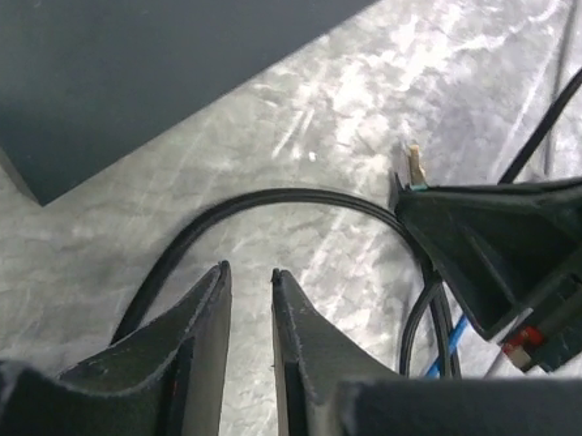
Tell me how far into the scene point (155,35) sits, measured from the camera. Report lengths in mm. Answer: 143
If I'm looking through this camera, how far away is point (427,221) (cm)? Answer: 25.1
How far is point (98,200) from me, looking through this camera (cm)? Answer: 16.8
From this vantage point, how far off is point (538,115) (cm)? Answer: 36.5
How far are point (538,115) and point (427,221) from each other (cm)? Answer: 17.4
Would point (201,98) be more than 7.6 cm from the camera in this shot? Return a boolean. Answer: True
